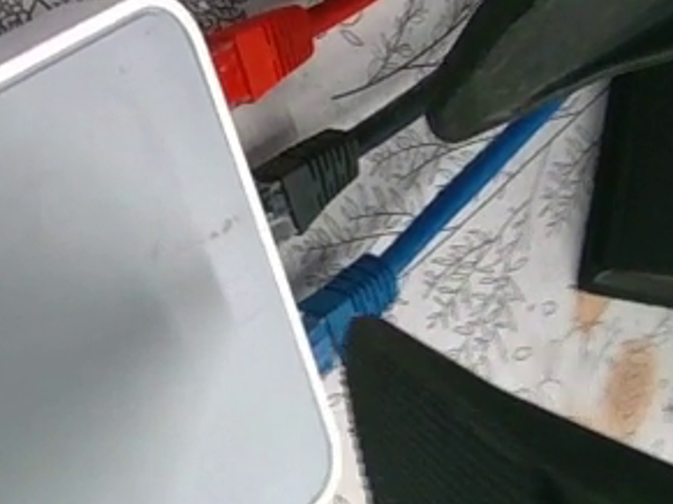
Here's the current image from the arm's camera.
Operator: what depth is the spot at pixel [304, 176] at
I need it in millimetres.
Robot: 193 mm
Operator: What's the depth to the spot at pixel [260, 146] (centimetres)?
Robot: 20.2 cm
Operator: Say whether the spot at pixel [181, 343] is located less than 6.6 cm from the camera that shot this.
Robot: no
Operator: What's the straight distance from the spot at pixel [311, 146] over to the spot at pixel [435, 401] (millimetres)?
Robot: 89 mm
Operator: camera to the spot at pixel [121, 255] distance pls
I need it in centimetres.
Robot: 15.3 cm
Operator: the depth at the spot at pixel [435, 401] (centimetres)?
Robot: 11.8 cm
